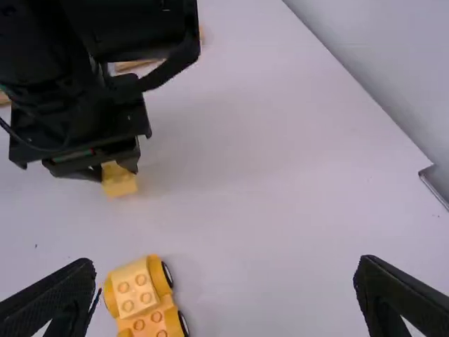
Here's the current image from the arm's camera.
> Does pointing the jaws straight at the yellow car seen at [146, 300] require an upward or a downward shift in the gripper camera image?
Down
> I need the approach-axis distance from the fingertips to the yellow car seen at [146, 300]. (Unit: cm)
9 cm
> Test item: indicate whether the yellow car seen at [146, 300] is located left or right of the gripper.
Left
